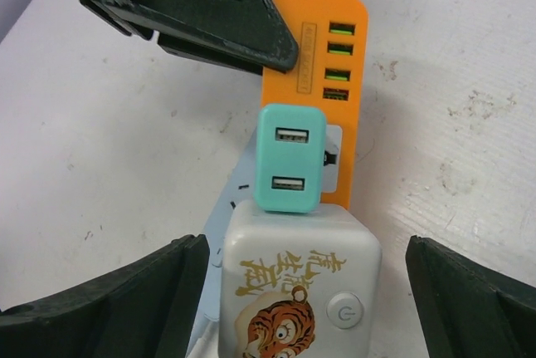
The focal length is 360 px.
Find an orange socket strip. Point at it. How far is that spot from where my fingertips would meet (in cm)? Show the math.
Where the fingertips would meet: at (306, 243), depth ≈ 14.9 cm
Orange socket strip: at (327, 22), depth ≈ 17.0 cm
Forward = object depth − fingertip depth = 17.0 − 14.9 = 2.1 cm
Right of the fingertips ≈ 1.0 cm
Down from the fingertips ≈ -10.2 cm
Distance = √(forward² + right² + down²) = √(2.1² + 1.0² + (-10.2)²) = 10.5 cm
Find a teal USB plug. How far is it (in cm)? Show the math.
Location: (290, 124)
Edge pixels: (287, 212), (293, 105)
Size in the image = √((293 − 287)² + (212 − 105)²) = 107 px
Physical size ≈ 4.1 cm
Depth = focal length × physical size / size in the image = 360 × 4.1 / 107 = 13.8 cm
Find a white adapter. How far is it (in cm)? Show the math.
Location: (302, 259)
Edge pixels: (222, 285), (374, 294)
Size in the image = √((374 − 222)² + (294 − 285)²) = 152 px
Physical size ≈ 5.3 cm
Depth = focal length × physical size / size in the image = 360 × 5.3 / 152 = 12.6 cm
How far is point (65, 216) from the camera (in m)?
0.333
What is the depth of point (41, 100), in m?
0.406
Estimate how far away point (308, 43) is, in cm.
17.1
